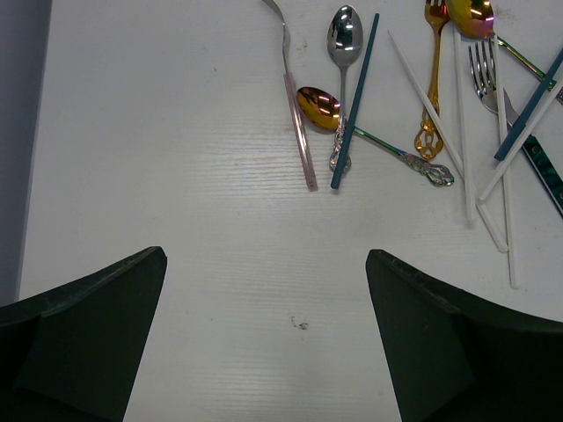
The fingertips would draw level with the fork at <481, 69> after a forward move of 23.1 cm.
Measured sideways from the fingers, the position of the silver spoon at <345, 39> is 6.8 cm right.
Ignoring sideways offset, the silver spoon at <345, 39> is ahead of the fingertips along the approach axis by 25.5 cm.
I need to move sideways to line up with the gold spoon at <319, 105>, and the move is 4.3 cm right.
The camera is separated from the gold spoon at <319, 105> by 31.6 cm.
